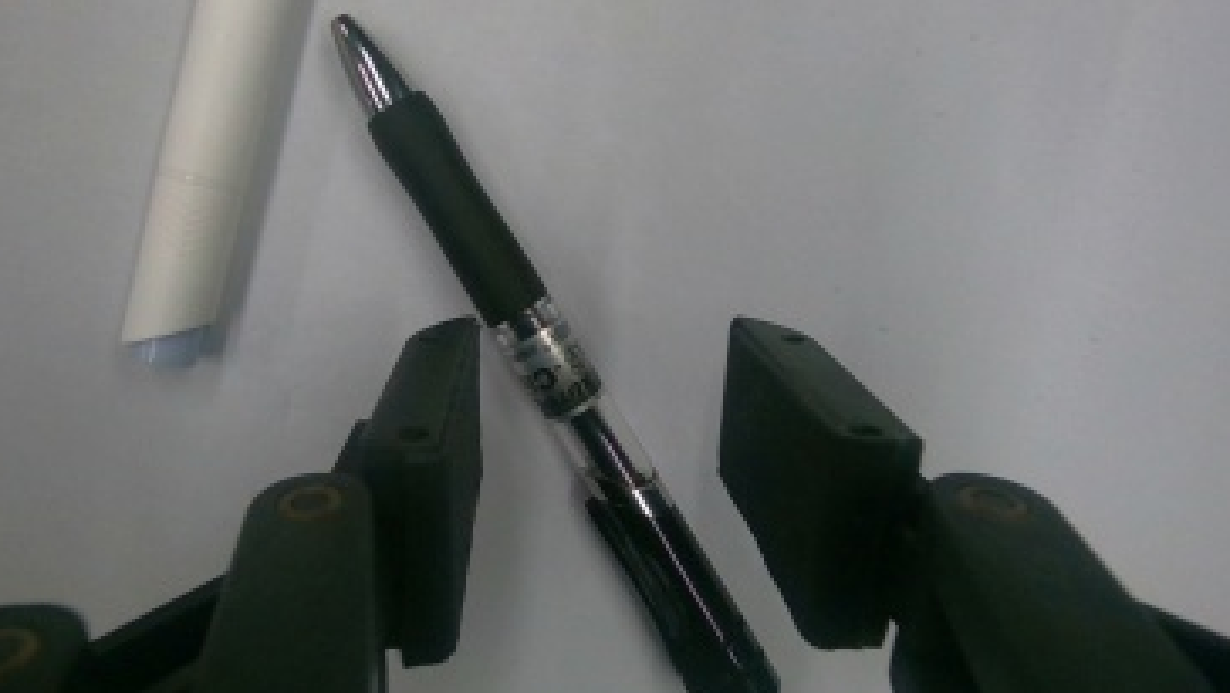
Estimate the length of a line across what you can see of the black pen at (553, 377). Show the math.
True span ~ 1.1 cm
Edges: (531, 391), (586, 358)
Apparent span = sqrt((586 - 531)**2 + (391 - 358)**2) = 64 px
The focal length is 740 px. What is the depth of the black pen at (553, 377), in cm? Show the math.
Depth = focal length * true span / apparent span = 740 * 1.1 / 64 = 12.7 cm
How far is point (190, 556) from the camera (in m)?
0.127
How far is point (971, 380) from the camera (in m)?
0.149
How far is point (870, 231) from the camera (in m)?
0.141
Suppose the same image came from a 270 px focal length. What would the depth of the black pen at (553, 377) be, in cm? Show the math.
Depth = focal length * true span / apparent span = 270 * 1.1 / 64 = 4.6 cm
